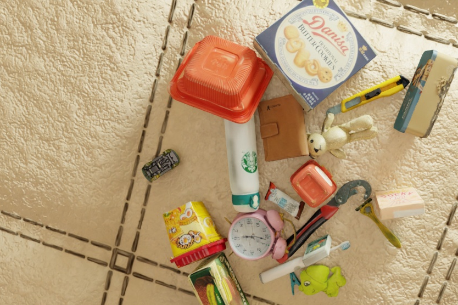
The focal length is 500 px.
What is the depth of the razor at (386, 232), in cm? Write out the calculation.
Edges: (358, 205), (401, 245)
Actual span across the line of sight ≈ 12.8 cm
Apparent span = sqrt((401 - 358)^2 + (245 - 205)^2) = 59 px
Depth = focal length * actual span / apparent span = 500 * 12.8 / 59 = 108.5 cm
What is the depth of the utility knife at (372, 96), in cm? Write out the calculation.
Edges: (326, 113), (406, 78)
Actual span across the line of sight ≈ 18.4 cm
Apparent span = sqrt((406 - 326)^2 + (113 - 78)^2) = 87 px
Depth = focal length * actual span / apparent span = 500 * 18.4 / 87 = 105.7 cm
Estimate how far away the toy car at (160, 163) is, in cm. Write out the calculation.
Edges: (144, 176), (177, 154)
Actual span across the line of sight ≈ 9.0 cm
Apparent span = sqrt((177 - 144)^2 + (176 - 154)^2) = 40 px
Depth = focal length * actual span / apparent span = 500 * 9.0 / 40 = 112.5 cm
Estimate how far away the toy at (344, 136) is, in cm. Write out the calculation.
Edges: (307, 133), (377, 135)
Actual span across the line of sight ≈ 14.7 cm
Apparent span = sqrt((377 - 307)^2 + (135 - 133)^2) = 70 px
Depth = focal length * actual span / apparent span = 500 * 14.7 / 70 = 105.0 cm
